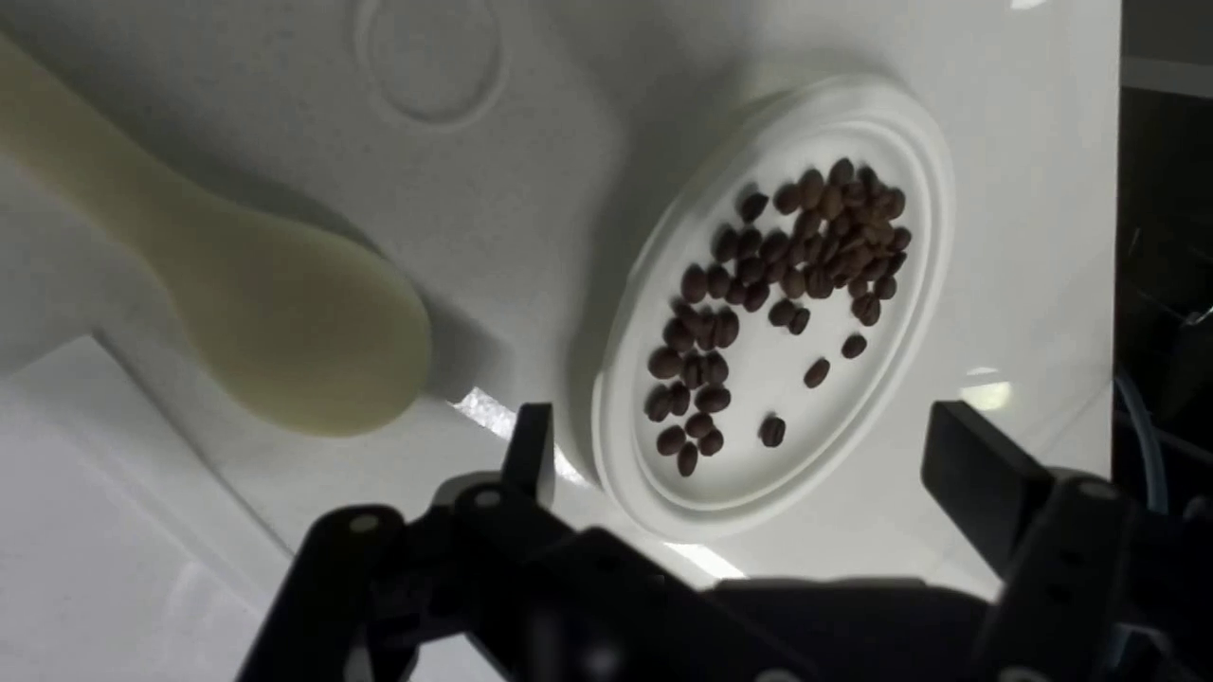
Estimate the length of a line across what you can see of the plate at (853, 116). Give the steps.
Real span ≈ 14.2 cm
Opposite edges: (641, 524), (906, 93)
Span in pixels = √((906 − 641)² + (524 − 93)²) = 506 px
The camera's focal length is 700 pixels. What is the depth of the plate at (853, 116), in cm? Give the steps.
Distance = focal length × real span / span in pixels = 700 × 14.2 / 506 = 19.6 cm
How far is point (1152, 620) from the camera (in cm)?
11.3
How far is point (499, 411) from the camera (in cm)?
17.5
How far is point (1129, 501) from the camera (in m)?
0.11
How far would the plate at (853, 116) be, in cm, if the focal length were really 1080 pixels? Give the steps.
Distance = focal length × real span / span in pixels = 1080 × 14.2 / 506 = 30.3 cm
